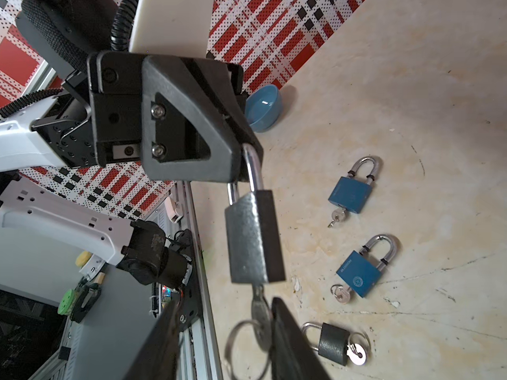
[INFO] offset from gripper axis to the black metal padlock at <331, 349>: right by 0.12 m / down by 0.20 m
